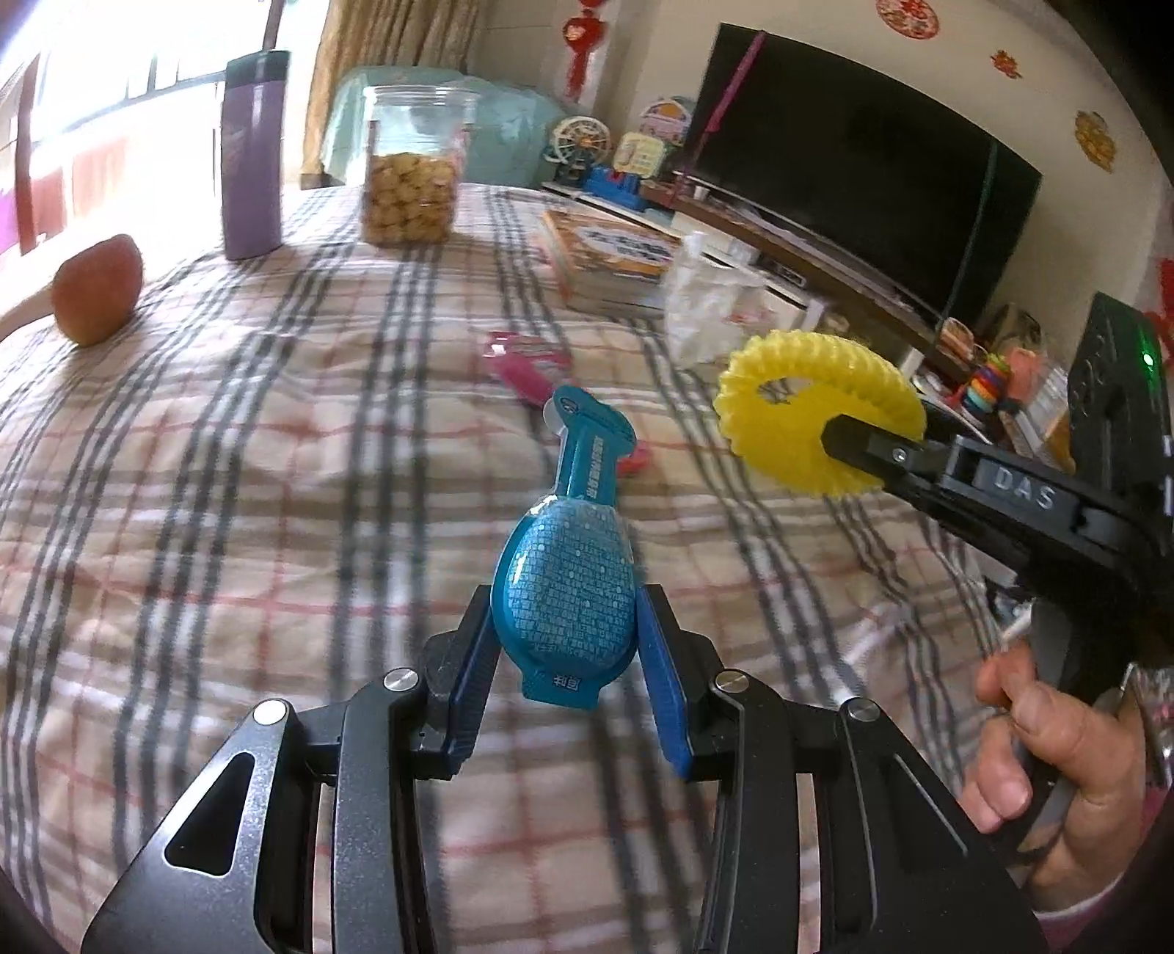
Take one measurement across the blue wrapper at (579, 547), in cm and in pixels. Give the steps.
Physical size ≈ 3.4 cm
Edges: (507, 541), (632, 553)
Size in pixels = √((632 - 507)² + (553 - 541)²) = 126 px
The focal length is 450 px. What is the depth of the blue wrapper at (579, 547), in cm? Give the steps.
Distance from the camera = focal length × physical size / size in pixels = 450 × 3.4 / 126 = 12.1 cm
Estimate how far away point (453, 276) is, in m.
0.31
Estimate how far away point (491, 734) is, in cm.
11.6
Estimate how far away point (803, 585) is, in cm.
17.4
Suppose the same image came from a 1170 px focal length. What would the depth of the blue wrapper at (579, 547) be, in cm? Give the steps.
Distance from the camera = focal length × physical size / size in pixels = 1170 × 3.4 / 126 = 31.6 cm
